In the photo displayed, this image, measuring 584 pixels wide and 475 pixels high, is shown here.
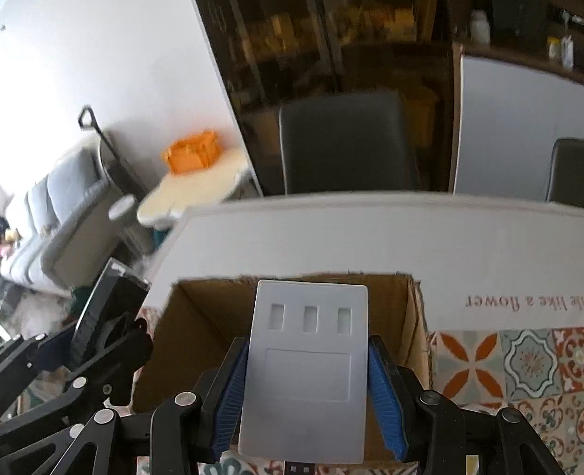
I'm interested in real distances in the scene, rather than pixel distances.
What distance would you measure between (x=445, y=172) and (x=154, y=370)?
4.039 ft

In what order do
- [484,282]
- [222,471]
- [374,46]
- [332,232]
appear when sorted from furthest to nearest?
[374,46], [332,232], [484,282], [222,471]

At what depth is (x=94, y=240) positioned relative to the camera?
1618 millimetres

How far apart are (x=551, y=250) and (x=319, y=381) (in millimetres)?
508

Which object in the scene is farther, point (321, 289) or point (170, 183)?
point (170, 183)

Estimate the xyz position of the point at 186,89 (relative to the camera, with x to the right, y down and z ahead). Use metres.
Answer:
(-0.592, -0.842, 1.383)

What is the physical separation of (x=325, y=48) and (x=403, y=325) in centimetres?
101.3

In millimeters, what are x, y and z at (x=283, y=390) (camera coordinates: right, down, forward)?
(-4, 58, 98)

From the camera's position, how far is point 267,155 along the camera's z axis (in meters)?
1.267

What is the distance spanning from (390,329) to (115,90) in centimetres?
201.6

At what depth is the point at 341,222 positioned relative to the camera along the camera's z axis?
518 millimetres

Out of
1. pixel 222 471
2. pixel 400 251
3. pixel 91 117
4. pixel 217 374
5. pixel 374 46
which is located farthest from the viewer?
pixel 91 117

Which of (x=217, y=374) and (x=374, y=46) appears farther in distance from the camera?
(x=374, y=46)

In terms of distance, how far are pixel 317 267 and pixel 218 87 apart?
131.9 cm

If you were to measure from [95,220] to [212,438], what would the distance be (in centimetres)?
204.0

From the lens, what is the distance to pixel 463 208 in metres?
0.472

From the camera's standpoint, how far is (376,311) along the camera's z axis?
0.812 feet

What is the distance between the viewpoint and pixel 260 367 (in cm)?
10.4

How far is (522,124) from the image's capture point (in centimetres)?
66.9

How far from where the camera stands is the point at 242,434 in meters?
0.089

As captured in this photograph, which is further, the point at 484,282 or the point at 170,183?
the point at 170,183

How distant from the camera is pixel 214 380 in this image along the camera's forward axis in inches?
3.37

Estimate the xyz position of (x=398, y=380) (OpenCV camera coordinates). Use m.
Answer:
(0.036, 0.048, 0.083)
